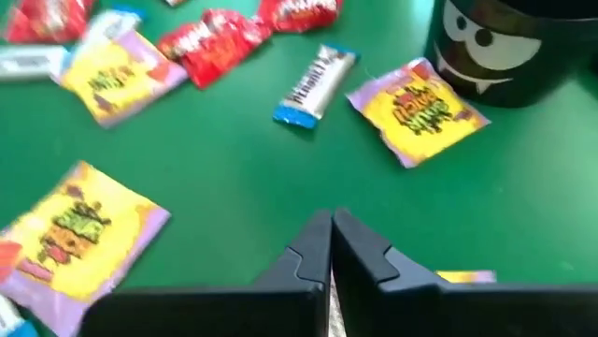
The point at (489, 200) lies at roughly 196 millimetres from the camera.
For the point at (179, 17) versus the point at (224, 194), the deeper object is the point at (179, 17).
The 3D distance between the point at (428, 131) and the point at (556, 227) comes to 96 millimetres.
